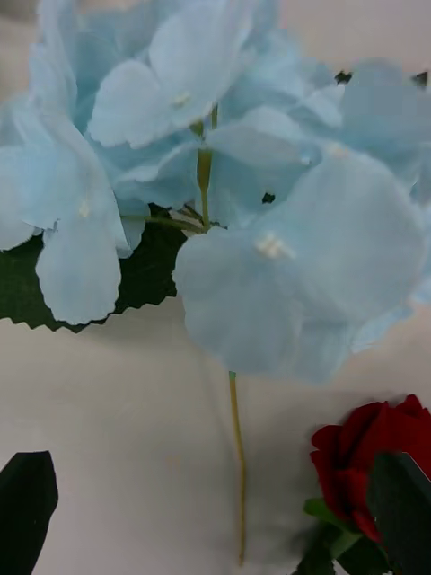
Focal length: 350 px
How far is the spot at (175,516) from me, looking through this camera?
A. 4.8 cm
B. 2.3 cm
C. 9.9 cm
D. 20.5 cm
Answer: D. 20.5 cm
Check whether the distance from the camera to the spot at (162,492) is below 8 cm.
A. No
B. Yes
Answer: A. No
How distant is the spot at (162,492) from the spot at (175,516) (centimetres)?
Answer: 1.8 cm.
